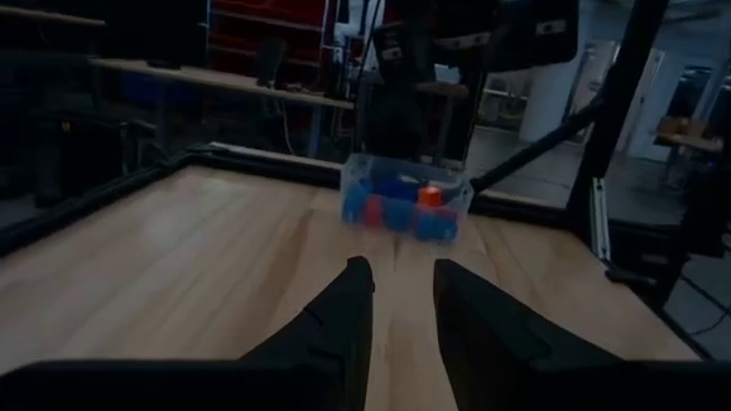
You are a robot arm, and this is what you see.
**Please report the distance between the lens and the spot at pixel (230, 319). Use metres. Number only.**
0.4

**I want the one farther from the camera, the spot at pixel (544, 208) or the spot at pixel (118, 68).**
spot at pixel (118, 68)

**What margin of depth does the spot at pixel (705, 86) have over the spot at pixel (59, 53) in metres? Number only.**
1.5

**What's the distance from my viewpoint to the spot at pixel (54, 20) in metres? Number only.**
3.1

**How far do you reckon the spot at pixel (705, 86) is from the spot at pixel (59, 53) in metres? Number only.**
6.4

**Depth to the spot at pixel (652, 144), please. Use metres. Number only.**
4.9

